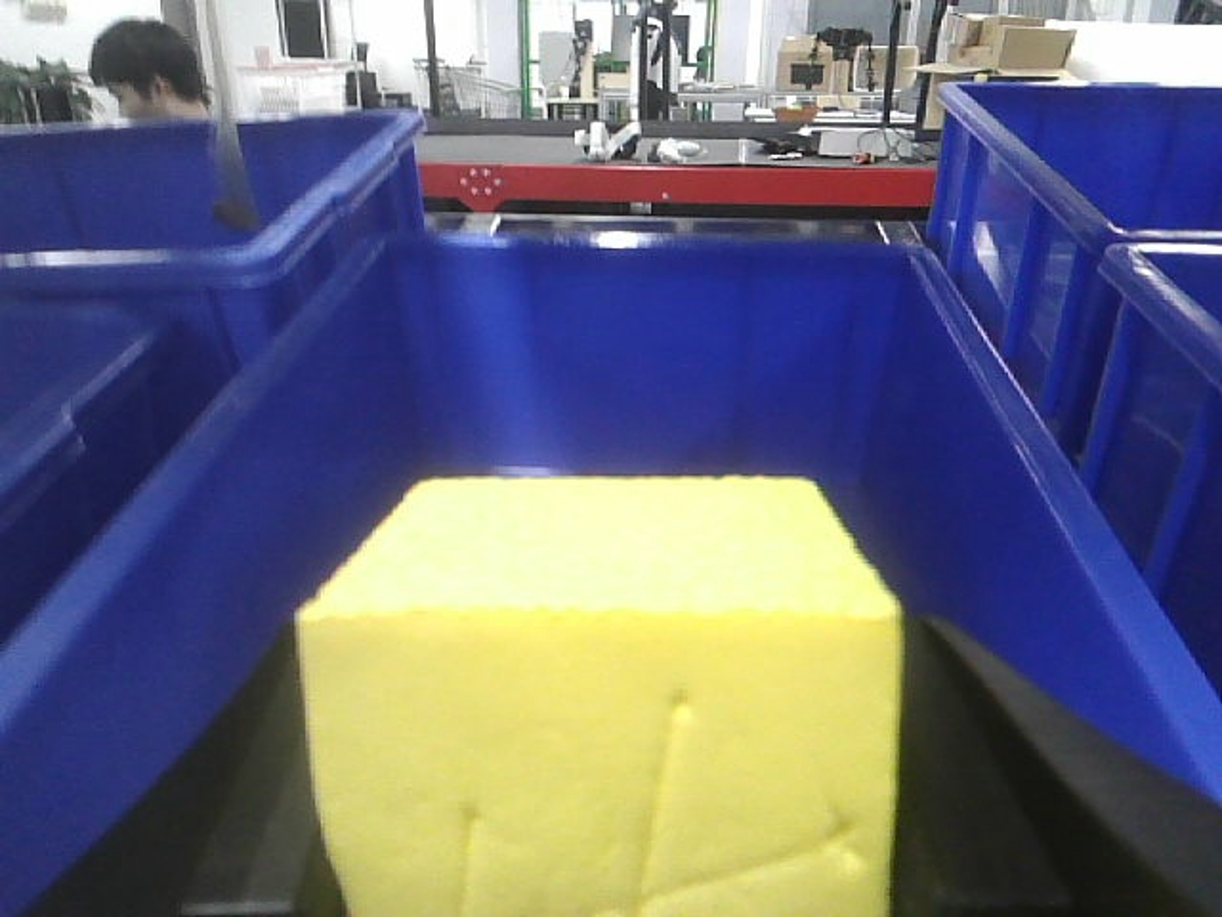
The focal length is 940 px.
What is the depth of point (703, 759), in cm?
8.5
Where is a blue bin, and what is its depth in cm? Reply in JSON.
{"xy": [833, 363], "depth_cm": 63.3}
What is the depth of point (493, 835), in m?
0.088
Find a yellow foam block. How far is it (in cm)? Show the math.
Pixel: (600, 696)
Endpoints: (306, 697), (898, 697)
Apparent size = 898 - 306 = 592 px
Real size ≈ 5.3 cm
Depth = focal length * real size / apparent size = 940 * 5.3 / 592 = 8.4 cm
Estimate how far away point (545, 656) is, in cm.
8.1
